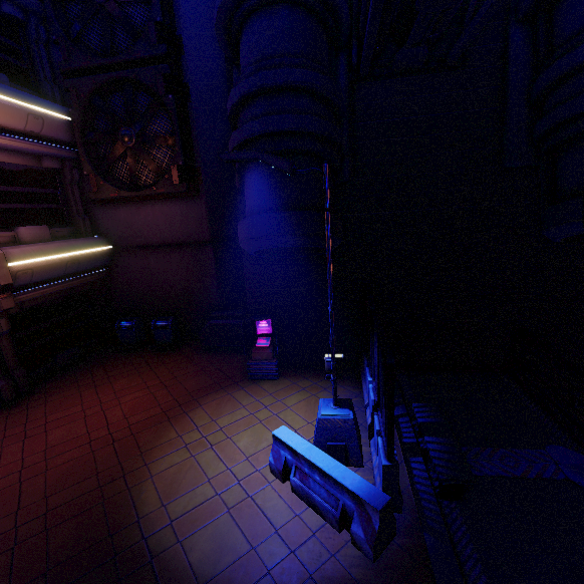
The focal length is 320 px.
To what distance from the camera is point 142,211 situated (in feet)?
43.0

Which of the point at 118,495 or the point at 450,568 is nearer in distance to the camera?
the point at 450,568

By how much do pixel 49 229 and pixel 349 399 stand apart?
39.9ft

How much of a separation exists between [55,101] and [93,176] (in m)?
3.08

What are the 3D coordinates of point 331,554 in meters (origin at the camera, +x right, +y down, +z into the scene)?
(0.60, 4.01, 4.78)

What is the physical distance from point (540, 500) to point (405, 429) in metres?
2.53

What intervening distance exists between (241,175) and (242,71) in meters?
2.38

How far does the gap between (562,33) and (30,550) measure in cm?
1446

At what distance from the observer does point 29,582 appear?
4.70 meters

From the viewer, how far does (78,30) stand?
11.0 metres

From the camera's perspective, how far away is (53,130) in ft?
36.9

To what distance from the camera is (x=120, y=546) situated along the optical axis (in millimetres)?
5147

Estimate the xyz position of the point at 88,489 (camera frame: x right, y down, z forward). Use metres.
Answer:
(-4.09, 3.97, 6.35)

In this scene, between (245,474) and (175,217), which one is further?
(175,217)

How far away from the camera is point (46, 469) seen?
6979mm

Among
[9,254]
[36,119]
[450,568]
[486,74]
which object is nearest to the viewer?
[450,568]

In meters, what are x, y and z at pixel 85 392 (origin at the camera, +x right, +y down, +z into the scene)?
(-6.55, 3.21, 10.11)

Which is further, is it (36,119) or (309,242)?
(36,119)

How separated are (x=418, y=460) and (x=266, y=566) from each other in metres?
3.49

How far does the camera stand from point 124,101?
1150 cm

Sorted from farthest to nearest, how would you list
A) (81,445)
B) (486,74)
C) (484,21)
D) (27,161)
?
(27,161) > (486,74) > (81,445) > (484,21)

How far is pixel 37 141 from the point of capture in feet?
35.8

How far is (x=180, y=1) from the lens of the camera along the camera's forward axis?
439 inches
